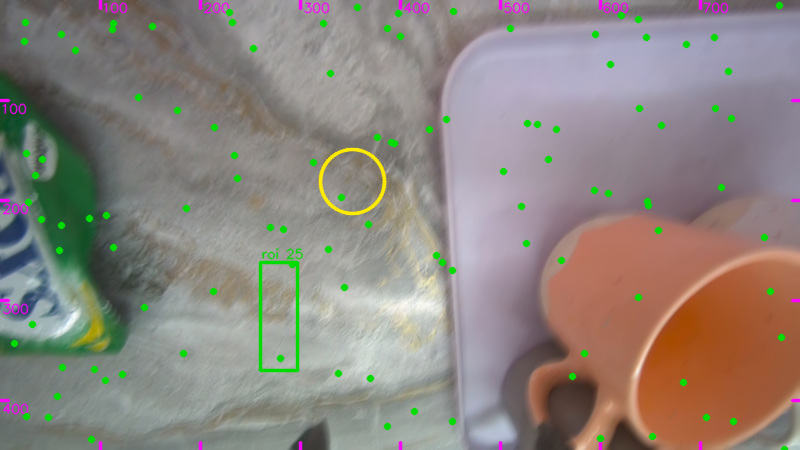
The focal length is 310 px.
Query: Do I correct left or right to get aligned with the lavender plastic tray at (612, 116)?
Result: Right
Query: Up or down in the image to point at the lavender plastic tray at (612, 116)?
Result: Up
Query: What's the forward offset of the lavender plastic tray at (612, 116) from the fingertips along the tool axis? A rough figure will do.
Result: 133 mm
